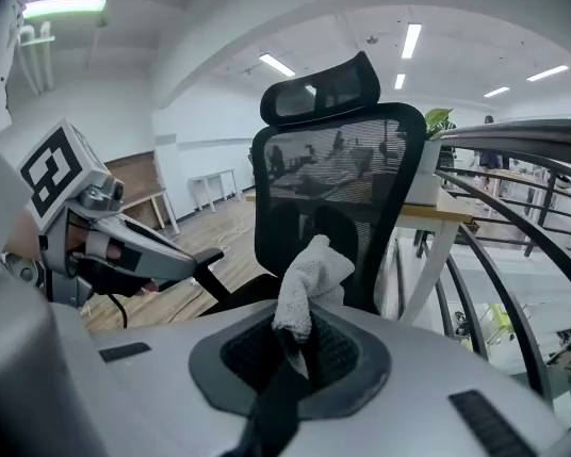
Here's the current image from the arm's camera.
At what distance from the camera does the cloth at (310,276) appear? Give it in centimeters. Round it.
11 cm

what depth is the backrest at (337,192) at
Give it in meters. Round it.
0.36 m

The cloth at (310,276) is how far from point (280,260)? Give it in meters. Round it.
0.44 m

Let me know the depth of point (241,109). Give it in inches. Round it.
137 in

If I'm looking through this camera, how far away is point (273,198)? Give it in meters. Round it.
0.51 m

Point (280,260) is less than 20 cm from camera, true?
no

